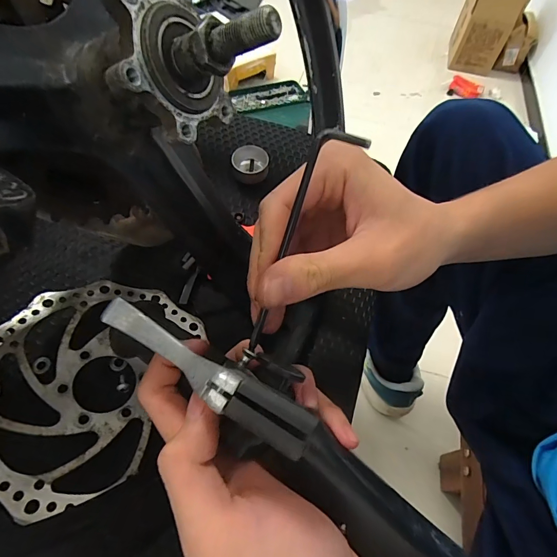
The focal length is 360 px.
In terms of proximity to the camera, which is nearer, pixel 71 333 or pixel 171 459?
pixel 171 459

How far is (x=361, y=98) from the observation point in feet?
4.059

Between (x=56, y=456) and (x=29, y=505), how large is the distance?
25 mm

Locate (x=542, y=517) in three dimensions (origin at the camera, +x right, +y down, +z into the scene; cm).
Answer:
(22.0, 19.9, 30.1)

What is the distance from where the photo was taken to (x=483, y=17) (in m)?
1.167

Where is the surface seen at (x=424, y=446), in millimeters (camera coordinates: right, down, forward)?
(262, 303, 650)

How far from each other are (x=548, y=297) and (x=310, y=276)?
11.88 inches

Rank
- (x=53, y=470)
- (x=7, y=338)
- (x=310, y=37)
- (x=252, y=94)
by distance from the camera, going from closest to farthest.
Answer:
(x=53, y=470)
(x=7, y=338)
(x=310, y=37)
(x=252, y=94)

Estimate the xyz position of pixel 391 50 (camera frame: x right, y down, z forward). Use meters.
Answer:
(0.430, -0.870, 1.377)

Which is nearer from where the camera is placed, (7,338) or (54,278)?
(7,338)

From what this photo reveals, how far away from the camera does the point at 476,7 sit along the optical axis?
115.0cm

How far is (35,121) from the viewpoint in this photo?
13.5 cm

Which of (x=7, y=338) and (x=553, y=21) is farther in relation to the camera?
(x=553, y=21)

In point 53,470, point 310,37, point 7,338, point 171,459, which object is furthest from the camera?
point 310,37

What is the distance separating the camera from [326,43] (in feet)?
0.930

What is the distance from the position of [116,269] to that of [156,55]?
0.215 meters

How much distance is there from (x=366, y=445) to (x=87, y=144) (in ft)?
2.133

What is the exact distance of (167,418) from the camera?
176 millimetres

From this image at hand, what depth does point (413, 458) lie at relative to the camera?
636mm

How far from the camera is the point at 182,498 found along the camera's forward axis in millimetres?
131

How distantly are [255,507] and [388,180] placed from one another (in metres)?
0.156

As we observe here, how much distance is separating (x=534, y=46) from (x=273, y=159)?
1427mm

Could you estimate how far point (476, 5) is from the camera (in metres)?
1.148
